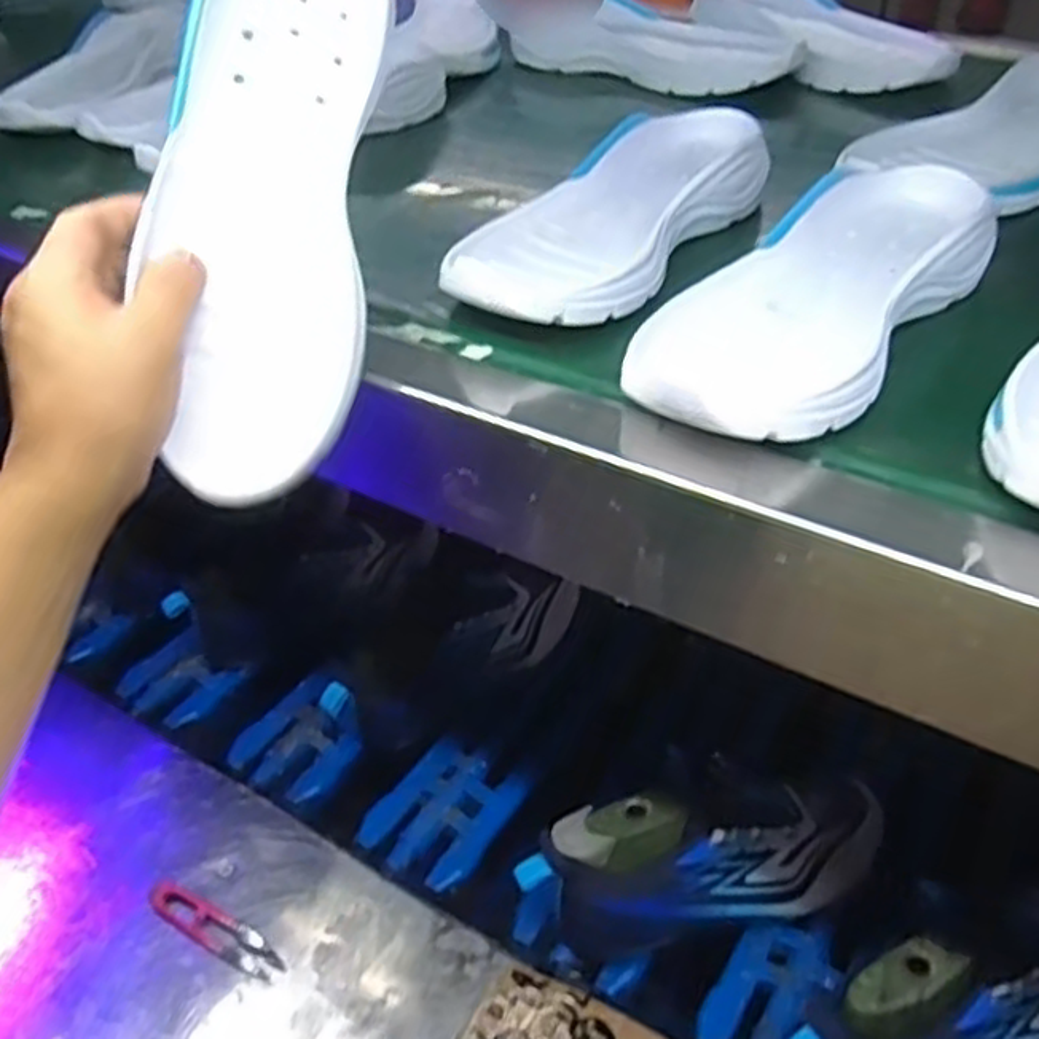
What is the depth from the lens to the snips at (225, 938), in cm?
63.7
